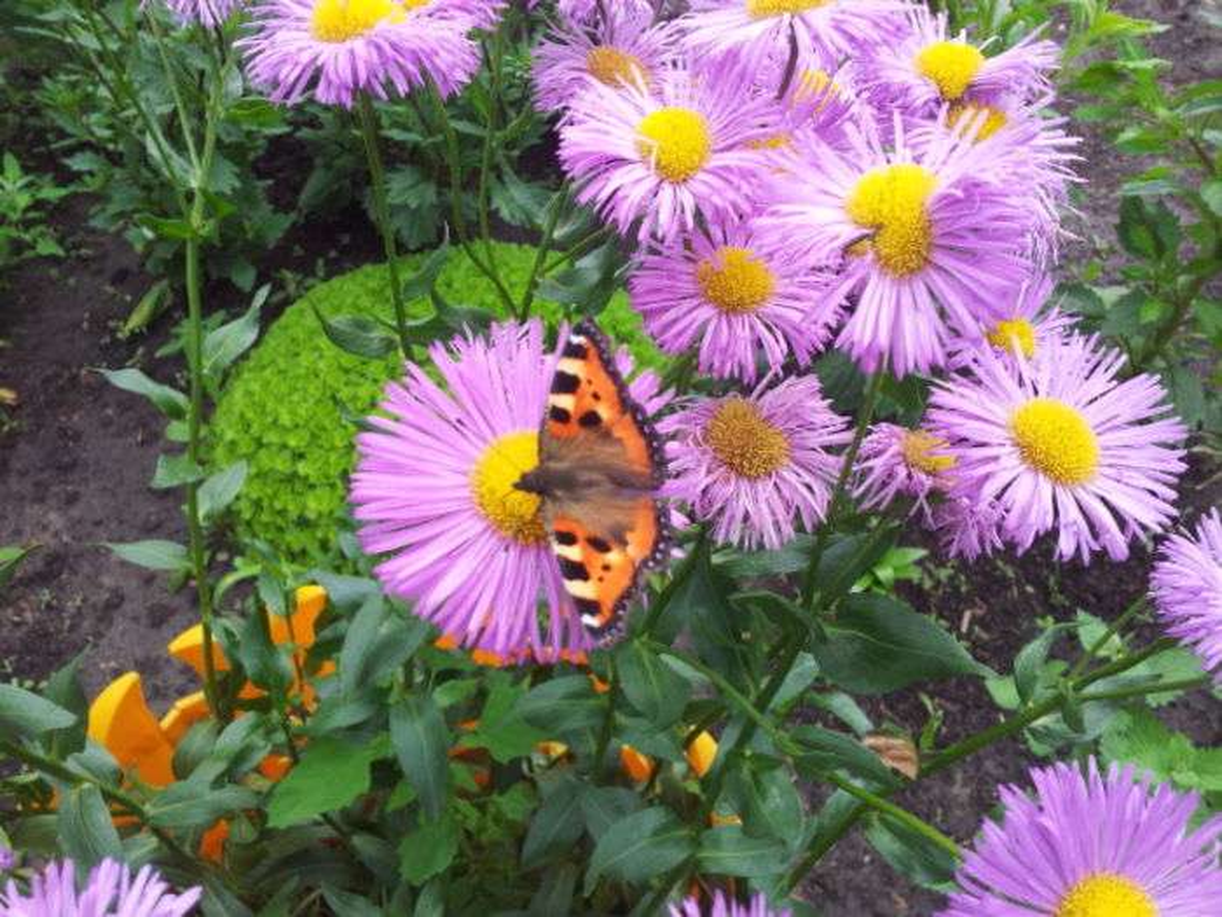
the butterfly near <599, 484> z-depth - 252 mm
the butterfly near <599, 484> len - 46 mm
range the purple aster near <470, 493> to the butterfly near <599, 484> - 35 mm
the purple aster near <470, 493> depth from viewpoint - 280 mm
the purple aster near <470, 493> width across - 50 mm
